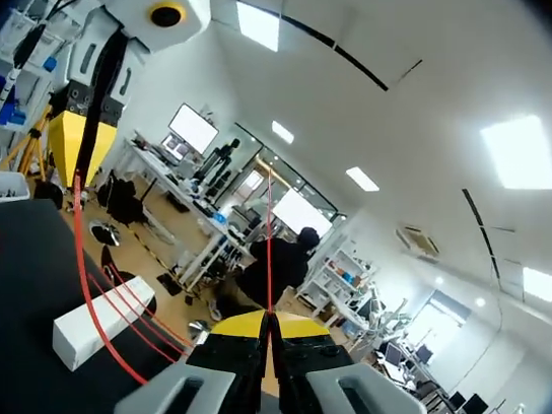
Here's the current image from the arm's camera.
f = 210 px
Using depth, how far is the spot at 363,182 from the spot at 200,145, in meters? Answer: 2.83 meters
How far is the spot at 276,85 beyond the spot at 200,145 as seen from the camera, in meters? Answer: 0.66 meters
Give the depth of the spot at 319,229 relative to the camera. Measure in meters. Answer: 2.28 meters
